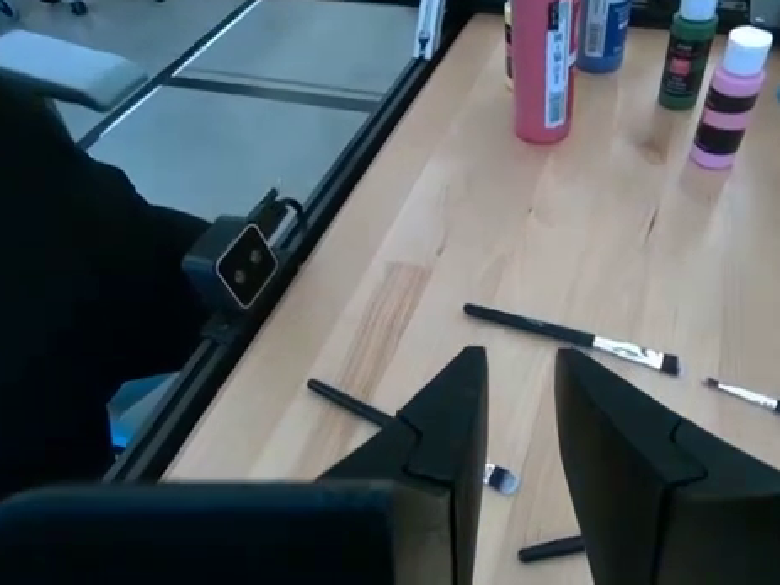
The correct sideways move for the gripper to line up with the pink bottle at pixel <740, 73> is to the right.
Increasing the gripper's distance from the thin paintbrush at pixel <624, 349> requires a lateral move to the left.
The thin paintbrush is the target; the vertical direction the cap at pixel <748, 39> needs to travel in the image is down.
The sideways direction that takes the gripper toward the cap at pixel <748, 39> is right.
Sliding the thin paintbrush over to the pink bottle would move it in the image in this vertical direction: up.
